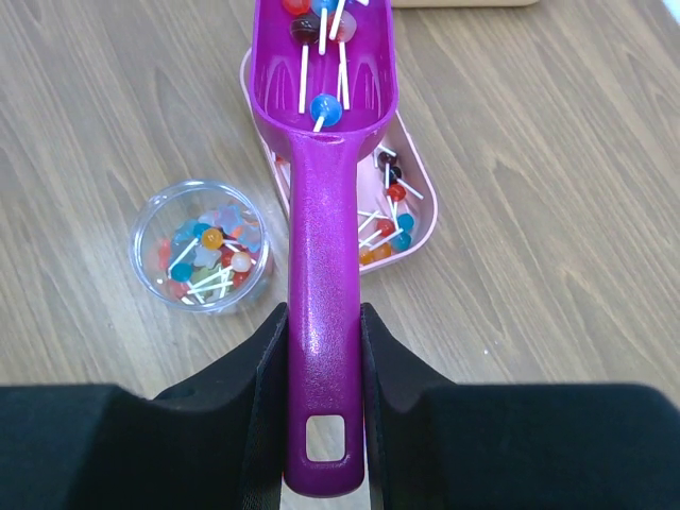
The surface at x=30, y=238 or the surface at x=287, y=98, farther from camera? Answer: The surface at x=30, y=238, I'd say.
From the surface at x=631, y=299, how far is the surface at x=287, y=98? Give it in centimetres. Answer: My estimate is 31.7 cm.
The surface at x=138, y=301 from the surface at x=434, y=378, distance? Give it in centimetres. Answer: Close to 27.8 cm.
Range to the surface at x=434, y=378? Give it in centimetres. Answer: It's 8.4 cm away.
